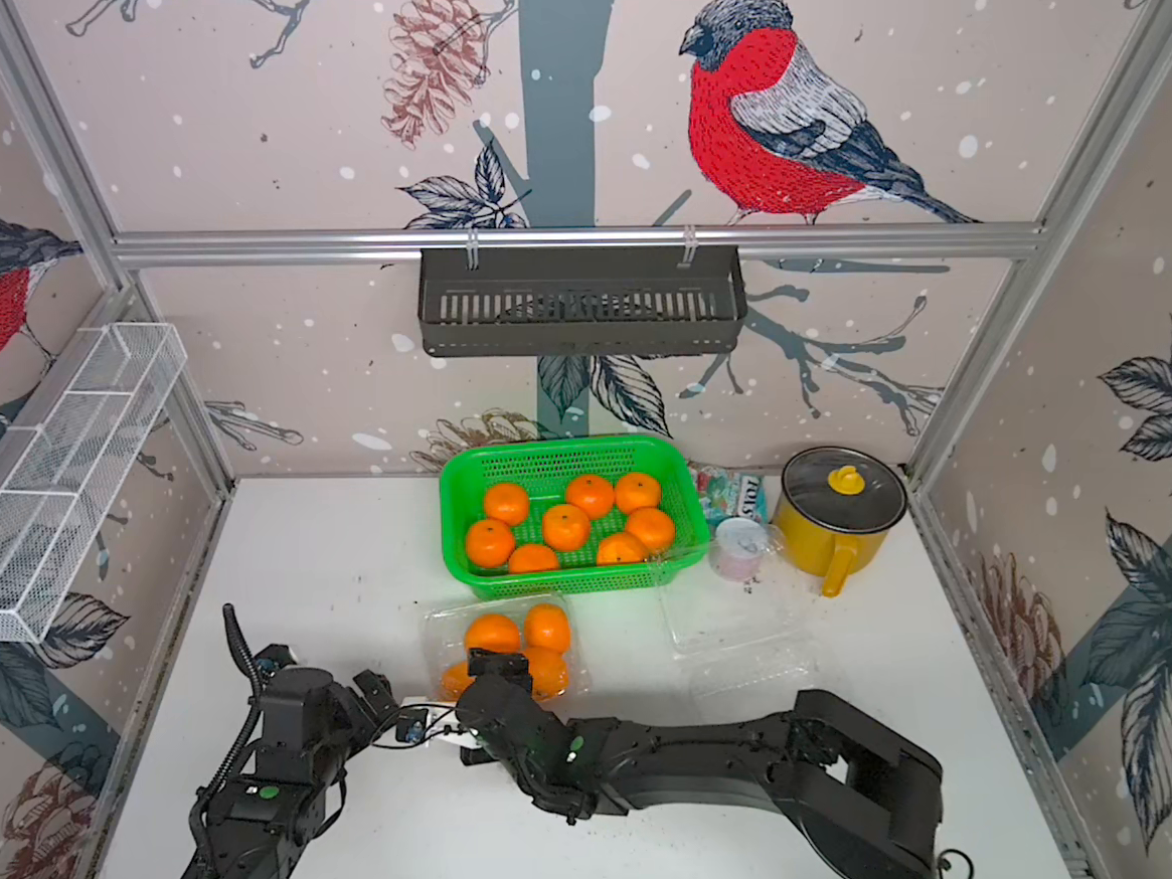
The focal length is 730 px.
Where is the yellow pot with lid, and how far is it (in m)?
(837, 505), 1.024 m
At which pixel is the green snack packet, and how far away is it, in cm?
(729, 492), 116.0 cm
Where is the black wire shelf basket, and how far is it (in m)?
(482, 302), 1.078 m
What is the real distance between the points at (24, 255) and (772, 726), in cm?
92.0
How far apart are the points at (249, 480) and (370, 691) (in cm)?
60.8
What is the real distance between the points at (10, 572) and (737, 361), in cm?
96.4
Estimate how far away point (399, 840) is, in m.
0.874
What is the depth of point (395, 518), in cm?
121.9
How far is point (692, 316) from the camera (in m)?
0.943
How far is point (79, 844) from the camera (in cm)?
89.7
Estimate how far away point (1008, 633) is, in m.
1.047
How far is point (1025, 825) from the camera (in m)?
0.856
